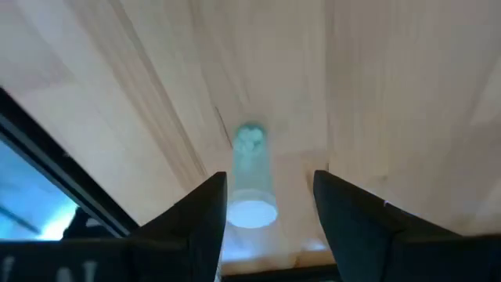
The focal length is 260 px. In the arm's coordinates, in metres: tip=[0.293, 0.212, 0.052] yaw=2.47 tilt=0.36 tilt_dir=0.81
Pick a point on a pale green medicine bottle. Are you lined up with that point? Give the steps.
Pale green medicine bottle: at (250, 176)
Going straight down, the gripper lands at: (271, 102)
Gap right in the picture ≈ -0.011 m
Gap up in the picture ≈ -0.018 m
Picture right, in the arm's axes = (cos(yaw), sin(yaw)) = (cos(2.47), sin(2.47)) = (-0.783, 0.622)
Picture up, in the arm's axes = (-sin(yaw), cos(yaw)) = (-0.622, -0.783)
Move = gap right × picture right + gap up × picture up = -0.011 × (-0.783, 0.622) + (-0.018) × (-0.622, -0.783) = (0.020, 0.007) m
New position = tip + move = (0.293, 0.212) + (0.020, 0.007) = (0.313, 0.219) m
Distance to move = √(0.020² + 0.007²) = 0.021 m
Lined up (within 0.02 m)? 0.021 ≥ 0.02, so no
